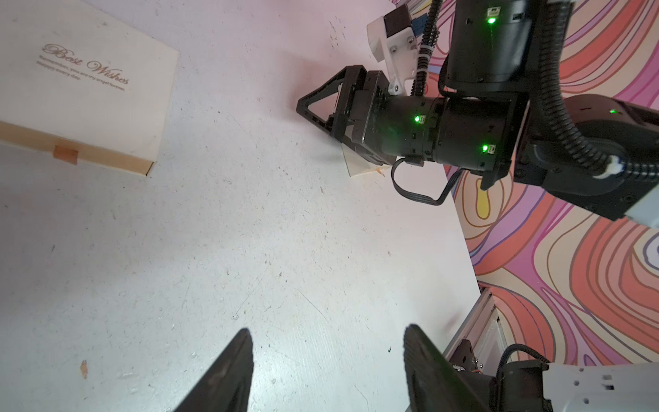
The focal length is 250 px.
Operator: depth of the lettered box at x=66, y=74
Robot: Close to 0.148m.
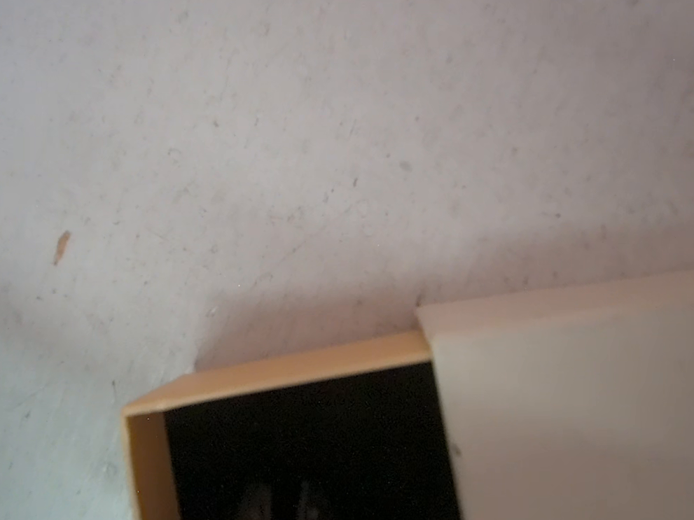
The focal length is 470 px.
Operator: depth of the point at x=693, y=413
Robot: Close to 0.081m.
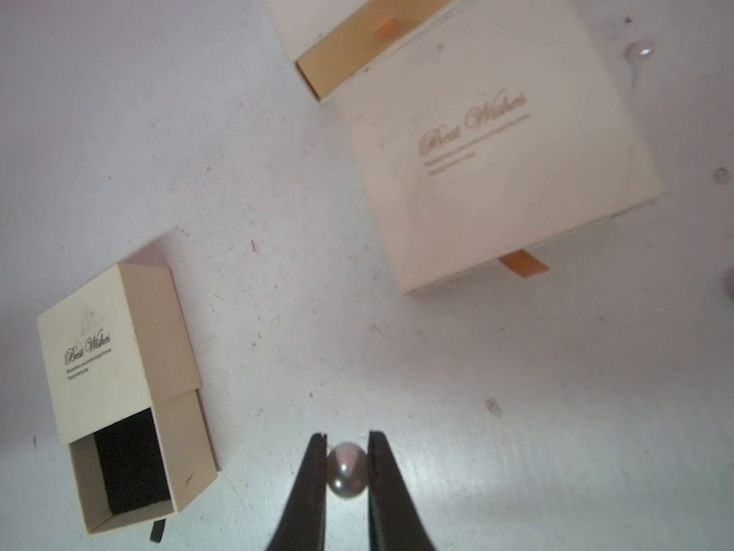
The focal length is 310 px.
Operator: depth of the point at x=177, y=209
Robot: Close to 0.206m.
